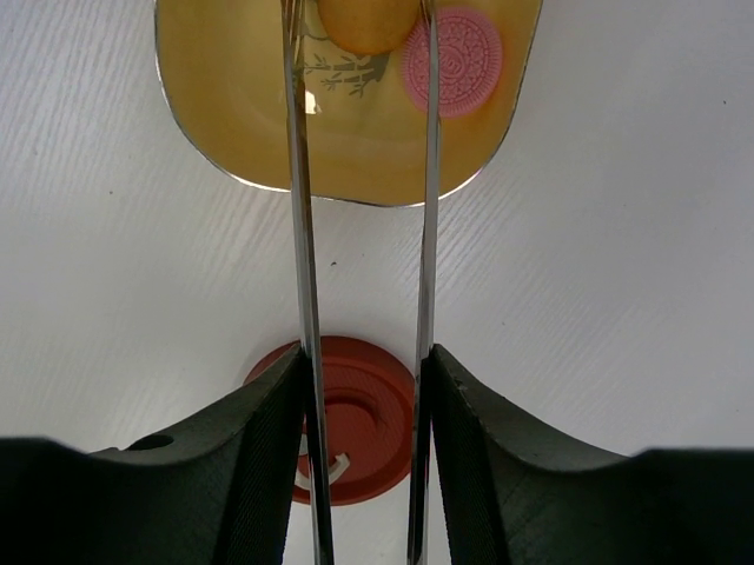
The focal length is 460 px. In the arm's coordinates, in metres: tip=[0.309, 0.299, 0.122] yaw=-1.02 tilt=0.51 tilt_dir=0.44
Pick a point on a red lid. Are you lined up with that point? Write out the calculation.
Red lid: pixel (368, 383)
Spot straight below the gripper: (356, 252)
Gap right in the image ≈ 0.006 m
Gap up in the image ≈ -0.076 m
Image right, in the arm's axes = (cos(yaw), sin(yaw)) = (cos(-1.02), sin(-1.02)) = (0.523, -0.852)
Image up, in the arm's axes = (-sin(yaw), cos(yaw)) = (0.852, 0.523)
Move = gap right · image right + gap up · image up = 0.006 · (0.523, -0.852) + (-0.076) · (0.852, 0.523) = (-0.062, -0.045) m
Goal = tip + move = (0.309, 0.299) + (-0.062, -0.045) = (0.247, 0.254) m
Length of the move = √((-0.062)² + (-0.045)²) = 0.077 m
Lined up (within 0.02 m)? 0.077 ≥ 0.02, so no
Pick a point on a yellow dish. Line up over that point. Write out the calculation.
Yellow dish: pixel (218, 47)
Spot straight below the gripper: (356, 252)
Gap right in the image ≈ -0.059 m
Gap up in the image ≈ 0.097 m
Image right, in the arm's axes = (cos(yaw), sin(yaw)) = (cos(-1.02), sin(-1.02)) = (0.523, -0.852)
Image up, in the arm's axes = (-sin(yaw), cos(yaw)) = (0.852, 0.523)
Move = gap right · image right + gap up · image up = -0.059 · (0.523, -0.852) + 0.097 · (0.852, 0.523) = (0.052, 0.101) m
Goal = tip + move = (0.309, 0.299) + (0.052, 0.101) = (0.361, 0.400) m
Length of the move = √(0.052² + 0.101²) = 0.114 m
Lined up before the move (within 0.02 m)? 0.114 ≥ 0.02, so no
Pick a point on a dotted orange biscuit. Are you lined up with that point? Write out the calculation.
Dotted orange biscuit: pixel (362, 26)
Spot straight below the gripper: (356, 252)
Gap right in the image ≈ 0.003 m
Gap up in the image ≈ 0.106 m
Image right, in the arm's axes = (cos(yaw), sin(yaw)) = (cos(-1.02), sin(-1.02)) = (0.523, -0.852)
Image up, in the arm's axes = (-sin(yaw), cos(yaw)) = (0.852, 0.523)
Move = gap right · image right + gap up · image up = 0.003 · (0.523, -0.852) + 0.106 · (0.852, 0.523) = (0.092, 0.053) m
Goal = tip + move = (0.309, 0.299) + (0.092, 0.053) = (0.401, 0.352) m
Length of the move = √(0.092² + 0.053²) = 0.106 m
Lined up (within 0.02 m)? 0.106 ≥ 0.02, so no
